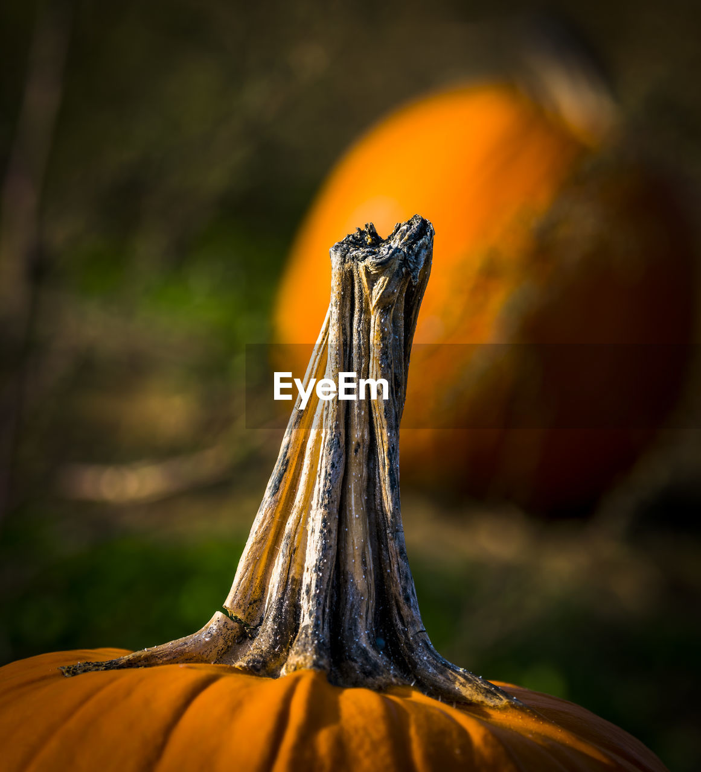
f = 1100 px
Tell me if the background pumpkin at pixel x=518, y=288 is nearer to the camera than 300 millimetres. No
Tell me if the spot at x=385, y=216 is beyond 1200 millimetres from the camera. No
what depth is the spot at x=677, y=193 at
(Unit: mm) 687
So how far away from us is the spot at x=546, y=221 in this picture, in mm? 613
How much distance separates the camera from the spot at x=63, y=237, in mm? 696
